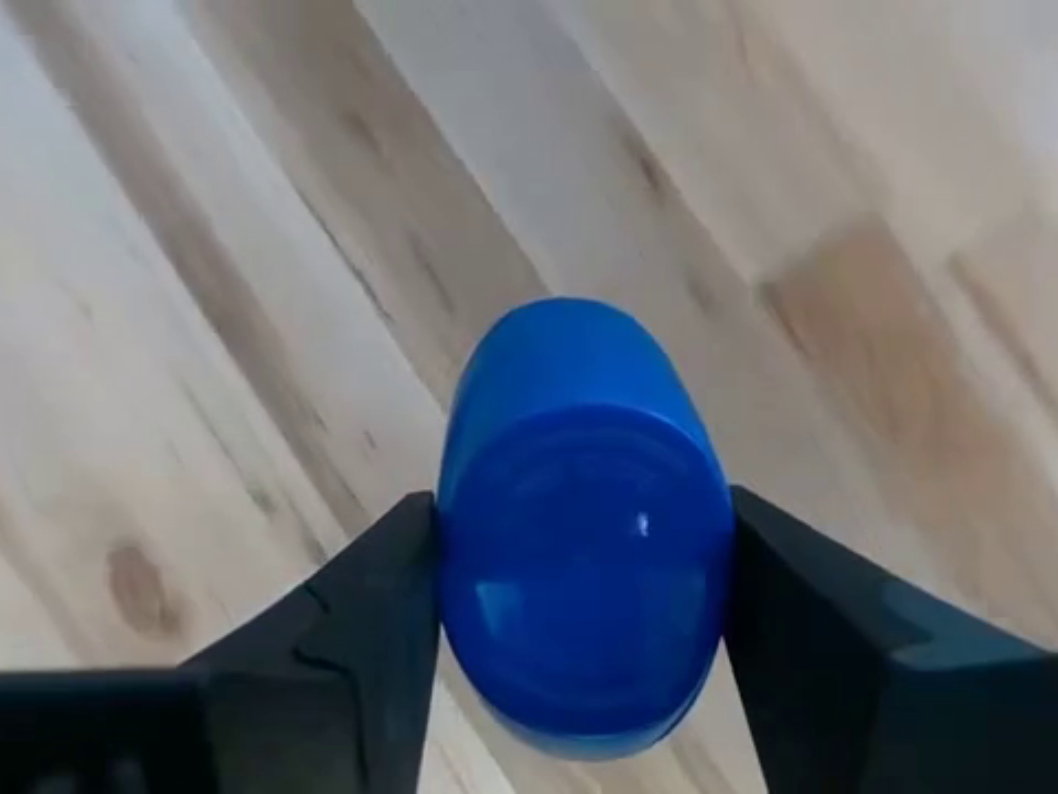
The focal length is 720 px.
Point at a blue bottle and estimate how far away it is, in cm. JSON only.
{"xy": [585, 488], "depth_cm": 8.7}
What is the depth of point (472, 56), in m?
0.197
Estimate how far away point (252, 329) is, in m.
0.207
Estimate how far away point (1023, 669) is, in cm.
4.6
